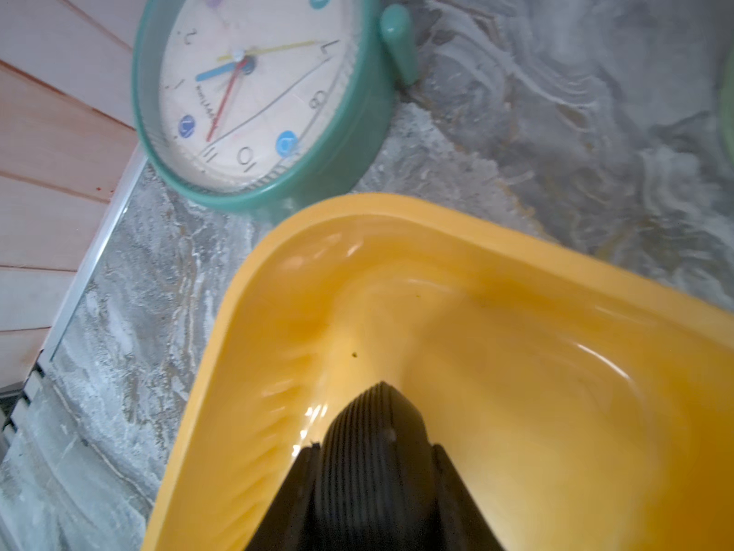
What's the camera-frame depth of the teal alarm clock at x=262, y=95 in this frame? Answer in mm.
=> 133 mm
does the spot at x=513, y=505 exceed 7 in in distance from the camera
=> nope
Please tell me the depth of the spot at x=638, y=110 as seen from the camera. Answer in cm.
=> 11.7 cm
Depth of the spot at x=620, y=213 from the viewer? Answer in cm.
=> 11.7 cm
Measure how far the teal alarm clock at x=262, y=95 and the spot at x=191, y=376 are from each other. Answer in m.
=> 0.149 m
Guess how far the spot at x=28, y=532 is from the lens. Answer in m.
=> 0.229 m
